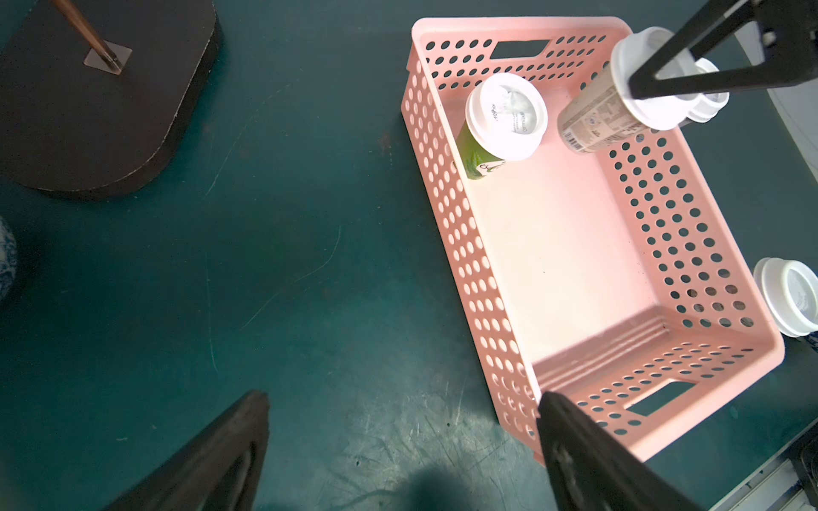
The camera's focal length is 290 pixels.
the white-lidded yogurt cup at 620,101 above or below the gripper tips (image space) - Above.
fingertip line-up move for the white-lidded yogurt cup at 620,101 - Right 14.9 cm / up 8.4 cm.
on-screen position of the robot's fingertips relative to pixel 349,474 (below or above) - Above.
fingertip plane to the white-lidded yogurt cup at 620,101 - 15.6 cm.
